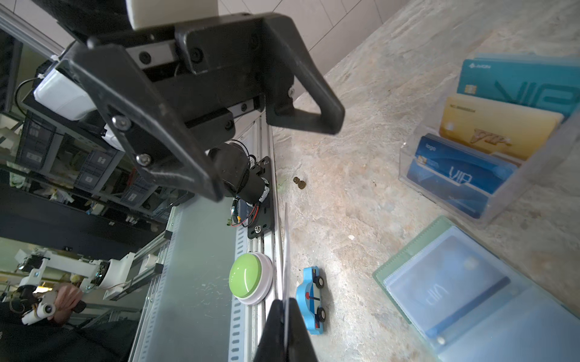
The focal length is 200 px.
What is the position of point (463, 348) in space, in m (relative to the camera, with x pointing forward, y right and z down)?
(0.179, 0.163, 0.126)

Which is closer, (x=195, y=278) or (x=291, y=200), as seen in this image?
(x=291, y=200)

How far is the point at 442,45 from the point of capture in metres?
0.329

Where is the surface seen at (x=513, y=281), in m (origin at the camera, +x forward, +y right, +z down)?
(0.175, 0.202, 0.069)

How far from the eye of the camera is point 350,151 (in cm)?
36.4

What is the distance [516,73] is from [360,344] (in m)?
0.295

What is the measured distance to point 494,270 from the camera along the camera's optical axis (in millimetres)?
185

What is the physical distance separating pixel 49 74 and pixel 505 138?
430mm

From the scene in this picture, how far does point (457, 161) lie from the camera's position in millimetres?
211

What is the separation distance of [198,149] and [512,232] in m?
0.284

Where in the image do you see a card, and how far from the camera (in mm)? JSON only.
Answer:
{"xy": [452, 288], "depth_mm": 198}

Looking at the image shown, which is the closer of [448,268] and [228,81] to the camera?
[228,81]

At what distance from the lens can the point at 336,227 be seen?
0.321 meters

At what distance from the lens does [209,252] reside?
0.529 metres

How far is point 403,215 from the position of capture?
0.263 m

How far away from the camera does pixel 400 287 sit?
226mm

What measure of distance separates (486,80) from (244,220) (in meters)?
0.419

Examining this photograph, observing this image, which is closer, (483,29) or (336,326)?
(336,326)
